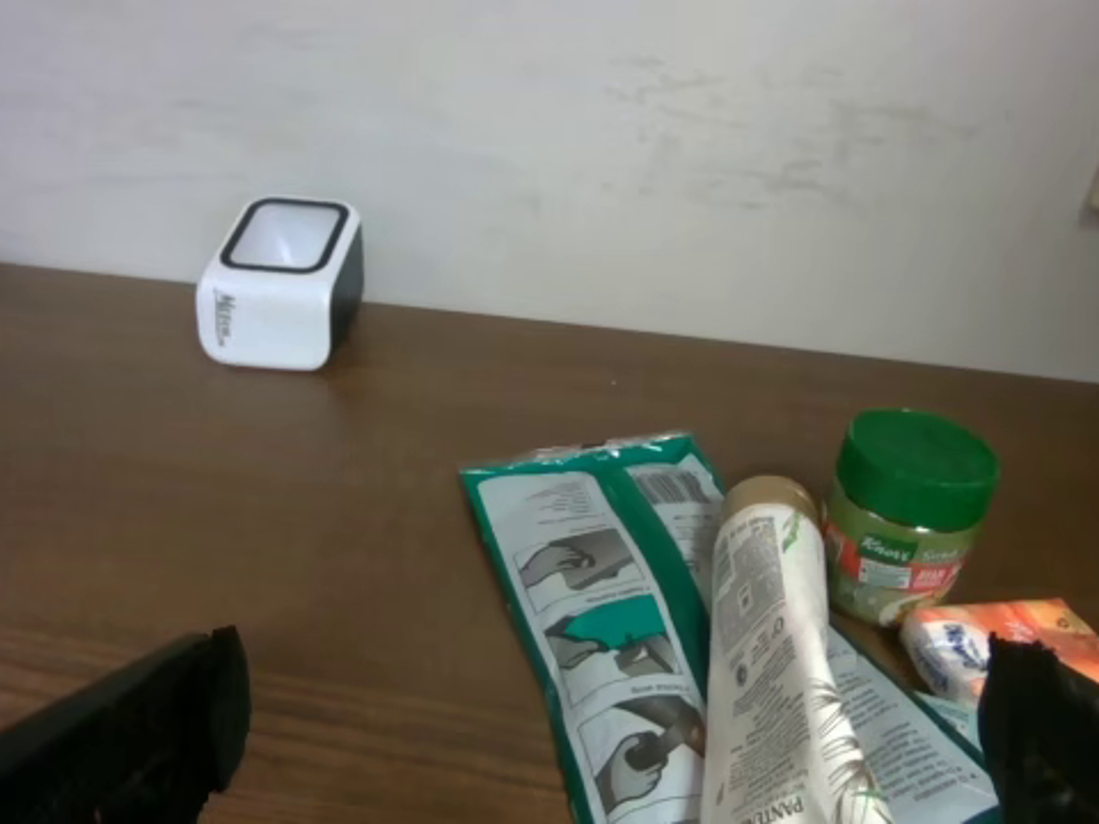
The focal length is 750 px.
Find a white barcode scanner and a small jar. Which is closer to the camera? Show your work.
White barcode scanner: at (278, 294), depth: about 49.0 cm
Small jar: at (914, 484), depth: about 30.5 cm
Comparison: 30.5 < 49.0
Answer: small jar
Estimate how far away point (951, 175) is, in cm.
54.6
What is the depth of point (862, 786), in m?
0.20
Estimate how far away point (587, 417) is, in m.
0.49
